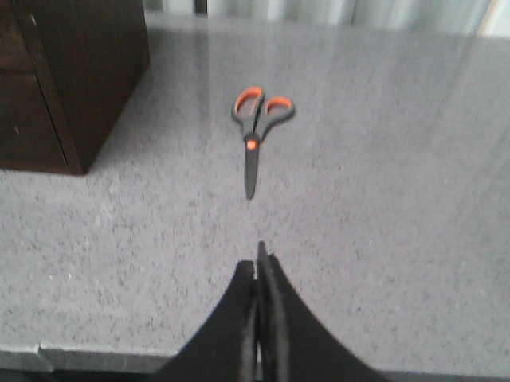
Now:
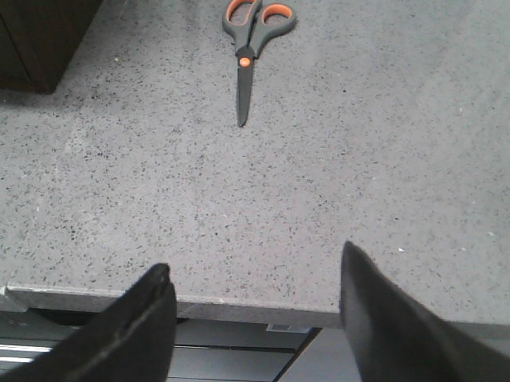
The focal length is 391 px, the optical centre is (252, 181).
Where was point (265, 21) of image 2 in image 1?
[268, 112]
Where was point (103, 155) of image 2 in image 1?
[128, 227]
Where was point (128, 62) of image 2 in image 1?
[151, 148]
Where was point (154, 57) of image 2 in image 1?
[173, 143]
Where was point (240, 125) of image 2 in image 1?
[248, 198]
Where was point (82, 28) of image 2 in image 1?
[113, 121]
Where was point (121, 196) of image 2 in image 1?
[143, 263]
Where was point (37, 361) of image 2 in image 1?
on the gripper
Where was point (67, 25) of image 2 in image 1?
[101, 120]
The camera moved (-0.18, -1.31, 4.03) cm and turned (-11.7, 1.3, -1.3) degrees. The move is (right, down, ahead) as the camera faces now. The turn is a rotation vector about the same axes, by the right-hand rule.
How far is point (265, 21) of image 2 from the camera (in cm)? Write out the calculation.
In image 1: (268, 112)
Lens distortion: small
With the camera's turn undone = (268, 112) rotated by (11.7, -1.3, 1.3) degrees = (262, 26)
Parallax in y = 26 - 21 = 5 px, too small to triangulate
Depth by eye ~ 43.8 cm
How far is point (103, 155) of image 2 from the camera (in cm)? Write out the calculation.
In image 1: (128, 227)
Lens distortion: small
With the camera's turn undone = (128, 227) rotated by (11.7, -1.3, 1.3) degrees = (118, 144)
Parallax in x = 118 - 103 = 15 px
Pixels from centre = 118 - 252 = -134 px
Depth = (focal length * move right - pixels from centre * move ahead) / parallax = (391 * (-0.18) - (-134) * 4.03) / 15 = (-70.38 - (-540.02)) / 15 = 469.64 / 15 = 31.3 cm
